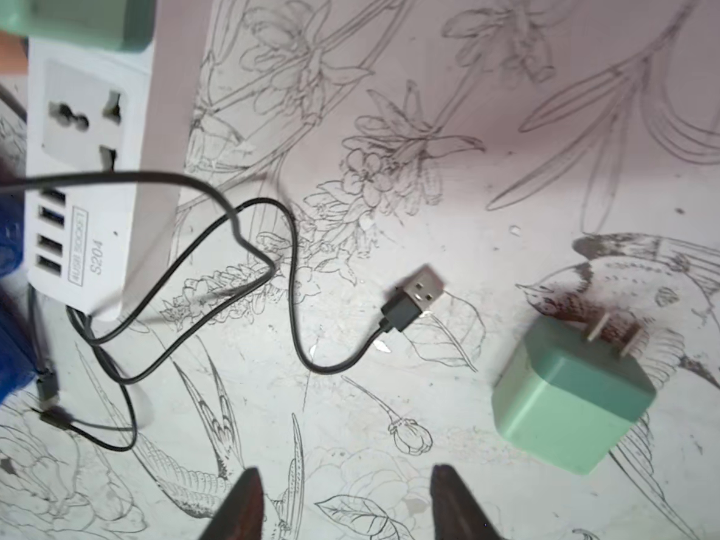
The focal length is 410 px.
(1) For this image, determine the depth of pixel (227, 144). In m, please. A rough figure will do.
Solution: roughly 0.17 m
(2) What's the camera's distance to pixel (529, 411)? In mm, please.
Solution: roughly 162 mm
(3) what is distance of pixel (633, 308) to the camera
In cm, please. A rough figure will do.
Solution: roughly 17 cm
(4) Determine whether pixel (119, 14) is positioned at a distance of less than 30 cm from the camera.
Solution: yep
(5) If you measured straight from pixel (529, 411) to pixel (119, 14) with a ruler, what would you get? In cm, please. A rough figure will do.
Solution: roughly 19 cm
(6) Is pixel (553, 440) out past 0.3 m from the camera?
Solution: nope
